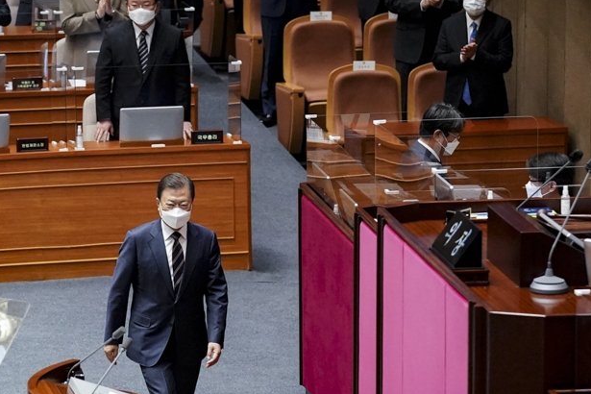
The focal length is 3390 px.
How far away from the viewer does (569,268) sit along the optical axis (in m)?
9.96

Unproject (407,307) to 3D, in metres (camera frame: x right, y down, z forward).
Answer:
(0.37, 0.36, 11.12)

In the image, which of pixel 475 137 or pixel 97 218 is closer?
pixel 475 137

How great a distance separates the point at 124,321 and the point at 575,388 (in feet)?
15.4

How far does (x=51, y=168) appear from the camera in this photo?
19.1 metres

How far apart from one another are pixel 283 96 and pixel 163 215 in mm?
9262

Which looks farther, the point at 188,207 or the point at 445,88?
the point at 445,88

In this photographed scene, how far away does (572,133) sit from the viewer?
66.4 ft

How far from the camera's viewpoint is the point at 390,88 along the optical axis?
20688mm

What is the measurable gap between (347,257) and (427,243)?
273 centimetres

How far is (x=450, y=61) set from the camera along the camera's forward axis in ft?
63.8

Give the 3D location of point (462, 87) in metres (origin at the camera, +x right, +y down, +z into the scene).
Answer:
(0.97, -0.63, 19.64)

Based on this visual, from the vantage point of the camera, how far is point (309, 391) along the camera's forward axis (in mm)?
14910

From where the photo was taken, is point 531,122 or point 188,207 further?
point 531,122

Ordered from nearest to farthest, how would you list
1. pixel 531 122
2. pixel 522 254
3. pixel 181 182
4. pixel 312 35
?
pixel 522 254 < pixel 181 182 < pixel 531 122 < pixel 312 35

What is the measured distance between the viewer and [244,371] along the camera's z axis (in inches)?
659

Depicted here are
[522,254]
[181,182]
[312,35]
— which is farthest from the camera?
[312,35]

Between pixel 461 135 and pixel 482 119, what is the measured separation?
25.3 inches

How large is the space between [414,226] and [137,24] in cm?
761

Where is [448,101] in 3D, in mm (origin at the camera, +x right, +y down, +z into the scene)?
(894, -559, 19842)

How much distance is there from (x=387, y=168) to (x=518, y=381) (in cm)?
435

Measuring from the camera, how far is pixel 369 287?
1253 centimetres

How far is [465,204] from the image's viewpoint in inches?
480
